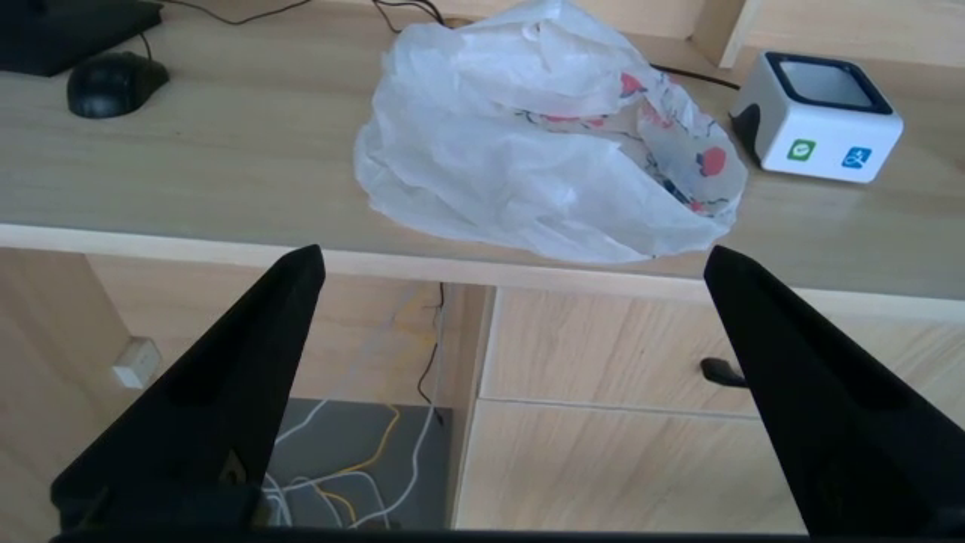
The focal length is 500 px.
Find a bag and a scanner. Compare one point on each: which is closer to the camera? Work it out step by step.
Bag: at (545, 136), depth: about 23.9 cm
Scanner: at (822, 112), depth: about 41.0 cm
Depths: 23.9 < 41.0
Closer to the camera: bag
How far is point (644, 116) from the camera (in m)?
0.453
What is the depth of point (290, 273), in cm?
11.0
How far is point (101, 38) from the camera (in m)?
0.494
